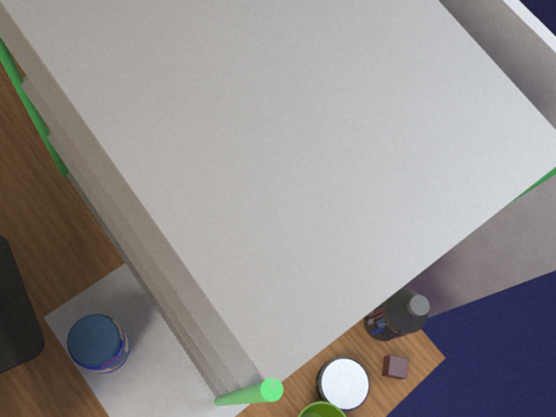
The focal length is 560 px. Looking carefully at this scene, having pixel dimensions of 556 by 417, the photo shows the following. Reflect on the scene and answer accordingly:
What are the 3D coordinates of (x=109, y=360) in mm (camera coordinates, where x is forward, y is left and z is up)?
(778, 235, -213)

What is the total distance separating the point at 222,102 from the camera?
1.331ft

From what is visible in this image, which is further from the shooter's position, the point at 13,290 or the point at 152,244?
the point at 13,290

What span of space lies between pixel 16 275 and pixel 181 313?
1.350ft

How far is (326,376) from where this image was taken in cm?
89.9

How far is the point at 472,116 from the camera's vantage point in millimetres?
435

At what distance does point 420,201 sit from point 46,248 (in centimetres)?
72.5

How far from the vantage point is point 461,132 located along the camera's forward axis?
42.9cm

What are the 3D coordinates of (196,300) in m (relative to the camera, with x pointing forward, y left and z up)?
(0.499, 0.073, -0.082)

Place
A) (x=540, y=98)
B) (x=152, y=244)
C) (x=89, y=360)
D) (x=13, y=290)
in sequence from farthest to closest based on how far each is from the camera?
(x=13, y=290) > (x=540, y=98) > (x=89, y=360) > (x=152, y=244)

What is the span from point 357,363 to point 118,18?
68.3cm

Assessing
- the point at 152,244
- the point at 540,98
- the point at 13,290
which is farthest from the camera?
the point at 13,290

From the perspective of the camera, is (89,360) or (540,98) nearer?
(89,360)

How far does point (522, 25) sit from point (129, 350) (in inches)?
29.51

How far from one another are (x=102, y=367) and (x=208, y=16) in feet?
1.795

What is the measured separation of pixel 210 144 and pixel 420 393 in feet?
5.387

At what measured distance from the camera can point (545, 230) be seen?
0.963m

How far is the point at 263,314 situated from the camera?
358 mm

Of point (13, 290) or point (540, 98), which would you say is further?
point (13, 290)

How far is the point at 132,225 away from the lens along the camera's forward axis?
1.681 feet

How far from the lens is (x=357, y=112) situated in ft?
1.380

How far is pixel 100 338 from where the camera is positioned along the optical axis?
77.0 cm

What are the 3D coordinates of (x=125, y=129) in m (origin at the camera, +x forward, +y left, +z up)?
(0.387, 0.106, 0.055)
